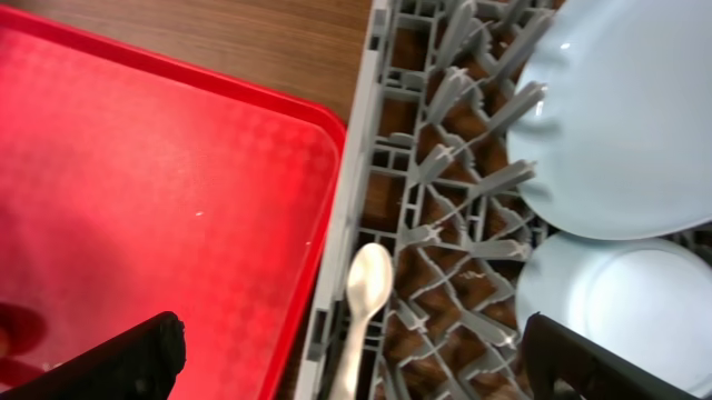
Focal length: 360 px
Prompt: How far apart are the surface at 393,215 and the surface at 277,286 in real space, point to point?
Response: 0.115 m.

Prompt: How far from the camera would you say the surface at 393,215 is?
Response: 0.310 m.

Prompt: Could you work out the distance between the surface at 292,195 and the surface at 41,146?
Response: 0.233 m.

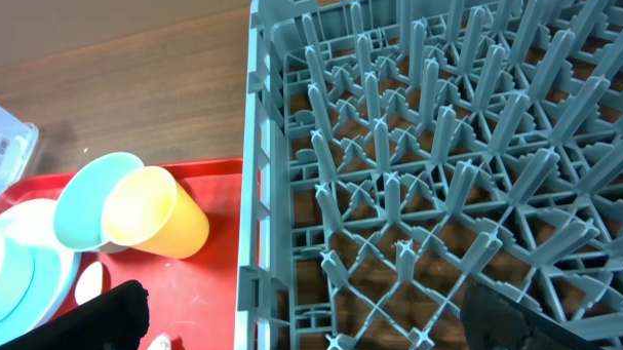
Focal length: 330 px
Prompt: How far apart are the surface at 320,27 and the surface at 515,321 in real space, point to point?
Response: 0.420 m.

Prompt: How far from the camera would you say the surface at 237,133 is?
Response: 0.427 m.

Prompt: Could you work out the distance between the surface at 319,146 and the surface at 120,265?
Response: 0.269 m.

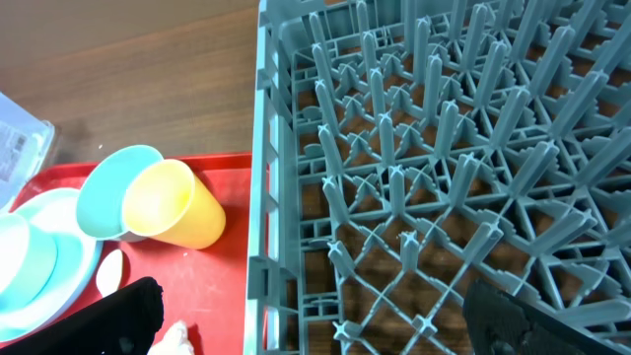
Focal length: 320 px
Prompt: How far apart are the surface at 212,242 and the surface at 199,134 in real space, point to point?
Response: 0.168 m.

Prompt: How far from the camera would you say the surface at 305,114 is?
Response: 0.378 m.

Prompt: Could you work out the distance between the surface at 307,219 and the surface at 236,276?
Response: 0.094 m.

